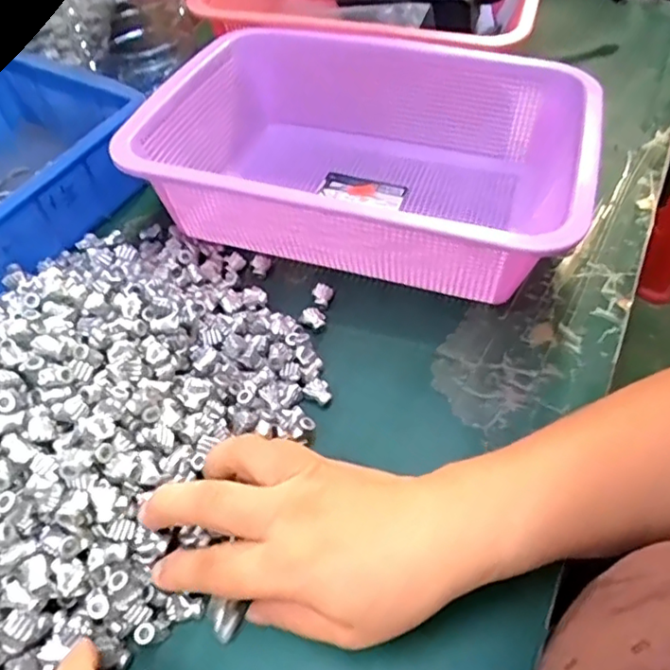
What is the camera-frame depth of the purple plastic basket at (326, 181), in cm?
44.2
